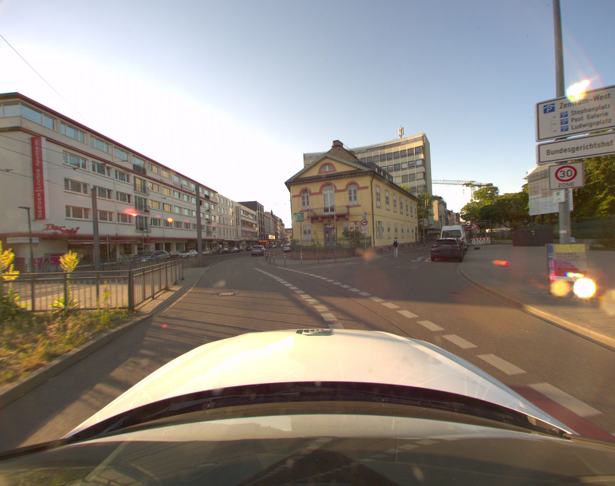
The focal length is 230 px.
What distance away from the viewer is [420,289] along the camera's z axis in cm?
690

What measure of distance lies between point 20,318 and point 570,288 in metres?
12.2

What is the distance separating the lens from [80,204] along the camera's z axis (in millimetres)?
25504

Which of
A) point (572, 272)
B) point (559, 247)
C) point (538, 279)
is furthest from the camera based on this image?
point (559, 247)

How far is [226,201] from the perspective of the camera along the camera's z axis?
67.3 metres

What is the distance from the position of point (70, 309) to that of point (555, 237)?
37192mm

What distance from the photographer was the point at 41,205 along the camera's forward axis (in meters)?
21.1

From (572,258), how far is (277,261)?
18.6 meters

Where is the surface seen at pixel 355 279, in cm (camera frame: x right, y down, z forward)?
(168, 145, 895)

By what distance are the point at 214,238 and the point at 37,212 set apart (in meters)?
29.2

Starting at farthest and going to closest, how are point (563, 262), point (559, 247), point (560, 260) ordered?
point (559, 247) → point (560, 260) → point (563, 262)

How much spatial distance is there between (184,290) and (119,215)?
32.0 meters

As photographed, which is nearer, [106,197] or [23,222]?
[23,222]

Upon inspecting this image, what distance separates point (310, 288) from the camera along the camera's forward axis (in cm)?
748

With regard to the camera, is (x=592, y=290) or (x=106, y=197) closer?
(x=592, y=290)

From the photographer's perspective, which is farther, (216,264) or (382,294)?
(216,264)

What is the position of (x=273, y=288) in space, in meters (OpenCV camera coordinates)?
(-1.25, 1.54, 7.60)

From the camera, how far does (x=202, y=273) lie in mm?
12901

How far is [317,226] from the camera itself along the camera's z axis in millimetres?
27269

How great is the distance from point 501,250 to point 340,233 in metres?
14.7

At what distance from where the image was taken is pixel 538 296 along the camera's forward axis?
212 inches

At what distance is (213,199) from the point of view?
58648 mm

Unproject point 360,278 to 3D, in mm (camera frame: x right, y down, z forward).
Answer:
(1928, 1439, 9164)
